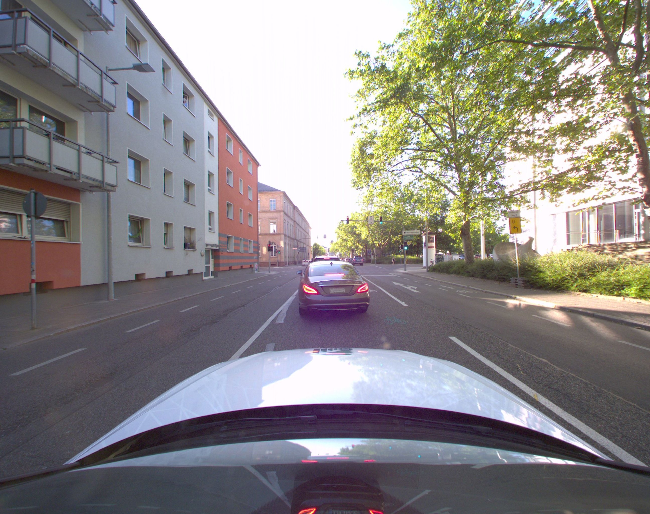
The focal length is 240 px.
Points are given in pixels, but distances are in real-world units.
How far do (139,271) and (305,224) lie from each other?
6722 centimetres

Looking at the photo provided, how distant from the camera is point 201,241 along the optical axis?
15837 mm

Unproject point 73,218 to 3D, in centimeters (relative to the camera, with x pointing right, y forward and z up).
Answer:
(-870, 826, 124)

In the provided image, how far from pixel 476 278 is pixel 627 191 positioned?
7.64 meters

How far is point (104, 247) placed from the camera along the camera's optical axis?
9.10 meters

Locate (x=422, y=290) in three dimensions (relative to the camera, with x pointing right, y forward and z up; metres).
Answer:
(4.31, 11.33, -1.58)

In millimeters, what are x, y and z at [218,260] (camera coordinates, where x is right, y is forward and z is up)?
(-8392, 18340, -401)

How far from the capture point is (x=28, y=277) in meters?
6.82

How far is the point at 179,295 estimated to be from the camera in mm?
10683

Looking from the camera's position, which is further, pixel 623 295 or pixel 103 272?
pixel 103 272

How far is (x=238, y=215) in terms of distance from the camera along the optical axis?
22127 millimetres

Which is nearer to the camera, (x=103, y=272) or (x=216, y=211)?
(x=103, y=272)

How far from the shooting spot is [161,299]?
949 centimetres

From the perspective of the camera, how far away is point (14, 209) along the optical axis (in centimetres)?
677

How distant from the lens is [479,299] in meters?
8.66

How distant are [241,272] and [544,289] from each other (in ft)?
71.0

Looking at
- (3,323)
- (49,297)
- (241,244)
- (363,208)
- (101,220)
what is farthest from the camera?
(363,208)

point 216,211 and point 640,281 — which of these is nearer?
point 640,281

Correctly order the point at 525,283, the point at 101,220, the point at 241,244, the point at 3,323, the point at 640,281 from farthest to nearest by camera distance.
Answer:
the point at 241,244 → the point at 525,283 → the point at 101,220 → the point at 640,281 → the point at 3,323

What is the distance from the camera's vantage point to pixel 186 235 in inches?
581

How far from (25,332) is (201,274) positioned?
10.9 metres

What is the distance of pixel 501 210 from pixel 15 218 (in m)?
25.8

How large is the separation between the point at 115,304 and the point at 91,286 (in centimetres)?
124
